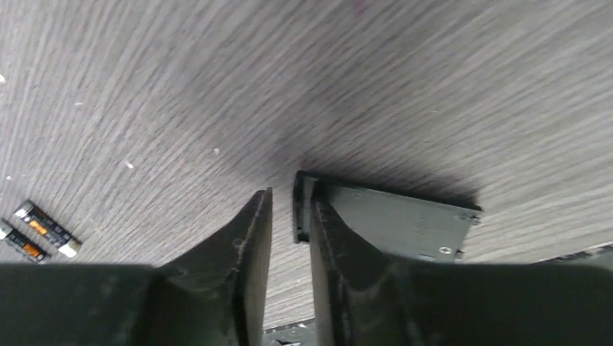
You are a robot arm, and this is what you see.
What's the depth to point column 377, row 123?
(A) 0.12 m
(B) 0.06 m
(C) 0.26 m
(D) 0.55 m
(A) 0.12 m
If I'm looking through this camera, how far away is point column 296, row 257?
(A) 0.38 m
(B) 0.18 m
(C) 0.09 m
(B) 0.18 m
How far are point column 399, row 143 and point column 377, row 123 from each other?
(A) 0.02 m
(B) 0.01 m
(B) 0.01 m
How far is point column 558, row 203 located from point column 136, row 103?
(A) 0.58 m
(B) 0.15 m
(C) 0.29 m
(B) 0.15 m
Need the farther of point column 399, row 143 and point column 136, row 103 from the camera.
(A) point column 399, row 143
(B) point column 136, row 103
(B) point column 136, row 103
